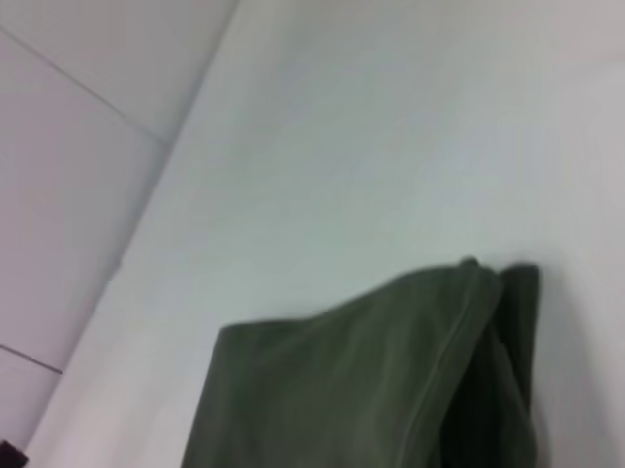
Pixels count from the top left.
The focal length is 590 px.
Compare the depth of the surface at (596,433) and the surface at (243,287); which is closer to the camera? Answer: The surface at (596,433)
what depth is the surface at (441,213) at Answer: 377 millimeters
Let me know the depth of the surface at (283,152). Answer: 613 millimeters
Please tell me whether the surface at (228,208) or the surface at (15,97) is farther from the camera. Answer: The surface at (15,97)
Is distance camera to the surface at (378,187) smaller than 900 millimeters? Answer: Yes
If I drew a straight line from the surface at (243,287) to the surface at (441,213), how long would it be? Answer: 219 millimeters
